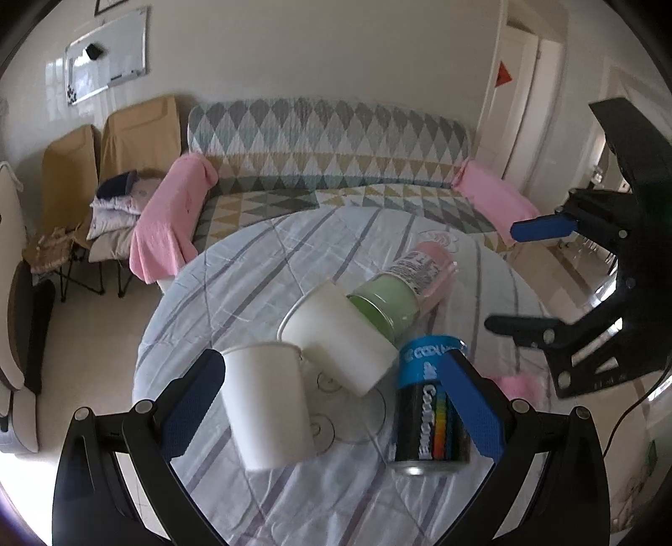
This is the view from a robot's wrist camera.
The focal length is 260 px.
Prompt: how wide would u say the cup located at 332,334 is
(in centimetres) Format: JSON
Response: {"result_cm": 5.5}

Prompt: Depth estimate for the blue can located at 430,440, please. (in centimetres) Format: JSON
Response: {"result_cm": 13.7}

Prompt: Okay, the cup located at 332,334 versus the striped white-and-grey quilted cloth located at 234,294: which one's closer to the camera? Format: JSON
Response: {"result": "cup"}

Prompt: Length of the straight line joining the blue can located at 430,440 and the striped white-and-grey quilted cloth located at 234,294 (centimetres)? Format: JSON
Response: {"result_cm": 23.9}

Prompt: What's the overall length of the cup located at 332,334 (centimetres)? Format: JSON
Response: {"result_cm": 8.7}

